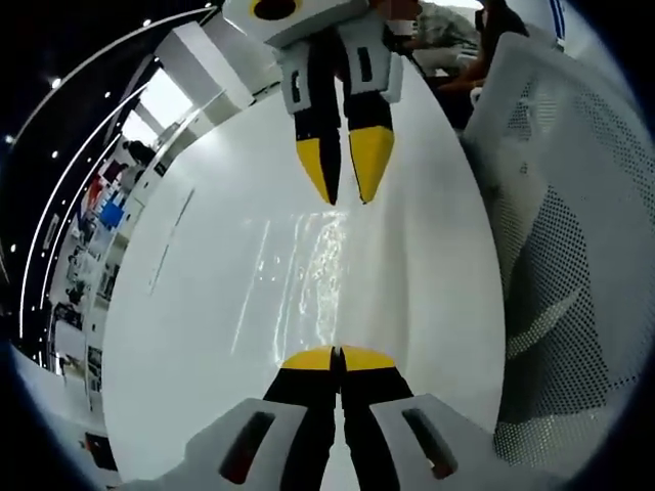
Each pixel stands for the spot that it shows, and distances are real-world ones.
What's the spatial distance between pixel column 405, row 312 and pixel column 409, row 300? Straight line: 1.1 centimeters.
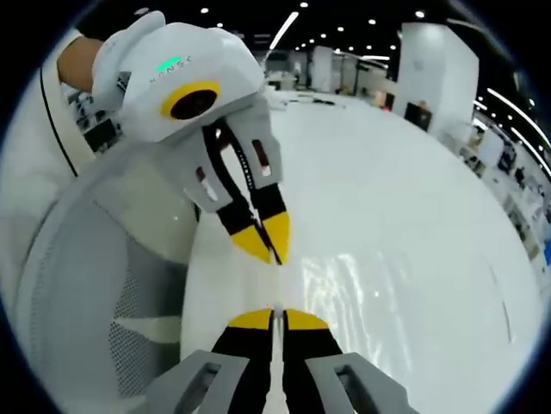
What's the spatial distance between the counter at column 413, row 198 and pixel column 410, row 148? Straight line: 36.9 centimeters.
